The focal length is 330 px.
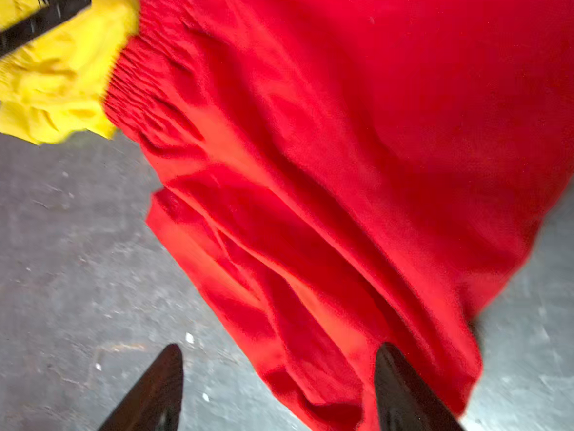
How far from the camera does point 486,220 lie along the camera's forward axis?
5.85 inches

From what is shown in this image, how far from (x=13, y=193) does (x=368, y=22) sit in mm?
545

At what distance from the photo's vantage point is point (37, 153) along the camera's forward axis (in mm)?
431

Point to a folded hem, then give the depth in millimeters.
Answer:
[323, 398], 192 millimeters

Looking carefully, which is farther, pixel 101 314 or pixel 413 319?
pixel 101 314

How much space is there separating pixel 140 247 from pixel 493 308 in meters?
0.28

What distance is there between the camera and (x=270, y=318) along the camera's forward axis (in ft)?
0.66

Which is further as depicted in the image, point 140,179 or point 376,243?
point 140,179

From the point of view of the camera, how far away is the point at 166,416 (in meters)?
0.09

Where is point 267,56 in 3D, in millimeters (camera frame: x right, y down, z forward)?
(-12, -85, 178)

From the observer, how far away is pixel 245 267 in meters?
0.21

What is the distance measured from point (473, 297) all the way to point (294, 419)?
14.5cm

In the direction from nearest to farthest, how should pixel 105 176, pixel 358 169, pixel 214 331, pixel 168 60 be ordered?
pixel 358 169
pixel 168 60
pixel 214 331
pixel 105 176

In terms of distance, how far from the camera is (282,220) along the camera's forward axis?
0.19 m

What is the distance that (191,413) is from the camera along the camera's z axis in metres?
0.29

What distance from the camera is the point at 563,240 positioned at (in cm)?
16.1

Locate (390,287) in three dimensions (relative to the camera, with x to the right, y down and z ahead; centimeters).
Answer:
(4.9, 3.1, 16.4)

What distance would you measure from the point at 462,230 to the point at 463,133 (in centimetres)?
4.0
